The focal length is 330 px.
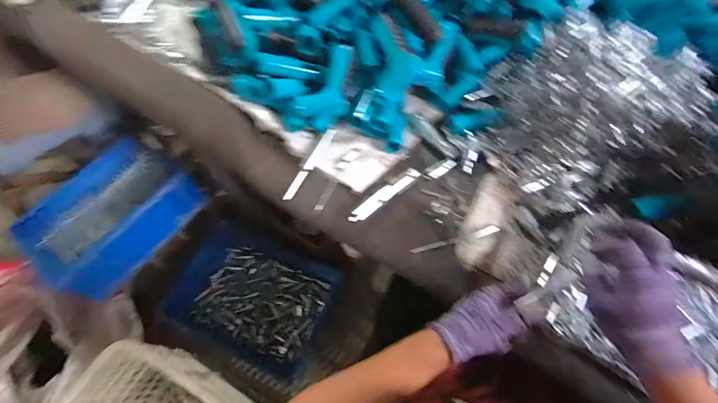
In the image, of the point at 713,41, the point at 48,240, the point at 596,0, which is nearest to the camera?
the point at 713,41

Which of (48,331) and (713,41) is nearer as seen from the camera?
(713,41)

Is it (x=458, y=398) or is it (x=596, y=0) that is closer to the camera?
(x=458, y=398)

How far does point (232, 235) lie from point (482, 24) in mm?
939

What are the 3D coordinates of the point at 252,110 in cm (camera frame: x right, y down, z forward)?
(-17.5, -15.0, 54.5)

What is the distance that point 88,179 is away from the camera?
829 mm

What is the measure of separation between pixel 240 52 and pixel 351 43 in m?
0.18

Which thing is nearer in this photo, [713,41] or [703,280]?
[703,280]

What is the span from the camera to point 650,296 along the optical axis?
1.002 feet

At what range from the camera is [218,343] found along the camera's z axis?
903 millimetres

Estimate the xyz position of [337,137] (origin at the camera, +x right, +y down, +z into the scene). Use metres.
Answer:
(-0.036, -0.108, 0.560)

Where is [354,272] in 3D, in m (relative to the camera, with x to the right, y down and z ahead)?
(-0.014, 0.210, 0.977)

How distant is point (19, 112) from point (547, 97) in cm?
116.1

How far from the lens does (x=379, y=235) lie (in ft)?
1.58

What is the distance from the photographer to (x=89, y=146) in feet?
3.97

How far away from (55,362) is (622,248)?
1.11m

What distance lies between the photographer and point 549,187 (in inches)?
20.13

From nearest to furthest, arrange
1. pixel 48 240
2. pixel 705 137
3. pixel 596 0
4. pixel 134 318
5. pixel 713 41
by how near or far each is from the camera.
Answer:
pixel 705 137 < pixel 713 41 < pixel 596 0 < pixel 48 240 < pixel 134 318

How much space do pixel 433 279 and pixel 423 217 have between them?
9.3 cm

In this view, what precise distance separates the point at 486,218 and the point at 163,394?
94.5 cm

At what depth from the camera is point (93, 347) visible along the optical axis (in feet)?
2.47

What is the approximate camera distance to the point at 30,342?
748mm

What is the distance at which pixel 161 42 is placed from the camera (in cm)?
62.5
